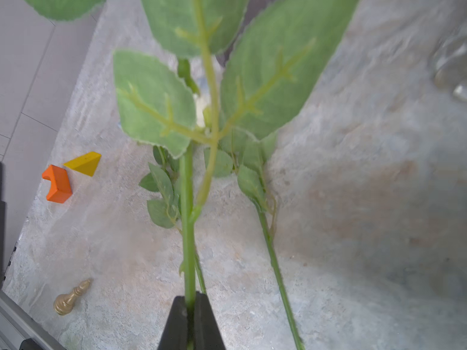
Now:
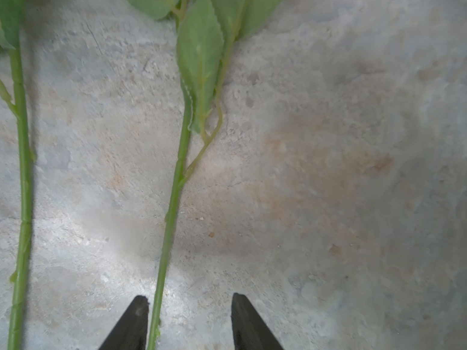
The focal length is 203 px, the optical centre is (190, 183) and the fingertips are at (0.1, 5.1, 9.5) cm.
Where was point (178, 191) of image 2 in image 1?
[271, 245]
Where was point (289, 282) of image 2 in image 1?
[390, 280]
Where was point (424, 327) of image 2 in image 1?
out of view
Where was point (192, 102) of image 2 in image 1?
[256, 200]
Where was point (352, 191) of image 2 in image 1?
[396, 195]
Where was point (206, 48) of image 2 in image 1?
[250, 179]
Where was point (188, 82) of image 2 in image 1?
[249, 194]
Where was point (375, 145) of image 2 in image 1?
[389, 160]
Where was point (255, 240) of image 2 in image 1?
[338, 257]
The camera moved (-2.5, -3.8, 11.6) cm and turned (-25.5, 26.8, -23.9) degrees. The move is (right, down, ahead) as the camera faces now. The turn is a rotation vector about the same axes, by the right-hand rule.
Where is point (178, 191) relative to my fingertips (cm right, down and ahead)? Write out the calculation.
Match in image 1: (271, 245)
Lens distortion: small, but non-square pixels can throw off triangulation
Estimated depth ≈ 12.9 cm
Right of the camera = (x − centre x) × depth / focal length = (178 − 190) × 12.9 / 203 = -0.8 cm
Down from the camera = (y − centre y) × depth / focal length = (191 − 183) × 12.9 / 203 = 0.5 cm
From the fingertips = (right, down, depth) − fingertips = (-0.8, 0.5, 12.9) − (0.1, 5.1, 9.5) = (-0.9, -4.6, 3.4) cm
Is that point where the fingertips would close? no
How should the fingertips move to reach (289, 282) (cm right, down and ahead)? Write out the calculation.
Match in image 1: (390, 280)
Lens distortion: small
With the camera's turn undone = (390, 280) rotated by (25.5, -26.8, 23.9) degrees = (223, 207)
Shift in y = 207 − 282 = -75 px
Pixels from centre = 207 − 183 = 24 px
Depth = (focal length × move down − pixels from centre × move ahead) / shift = (203 × (-3.8) − 24 × 11.6) / (-75) = (-771.4 − 278.4) / (-75) = -1049.8 / (-75) = 14.0 cm
Right of the camera ≈ 6.8 cm
Down from the camera ≈ 6.4 cm
From the fingertips = (right, down, depth) − fingertips = (6.8, 6.4, 14.0) − (0.1, 5.1, 9.5) = (6.7, 1.3, 4.5) cm
Is that point where the fingertips would close? no
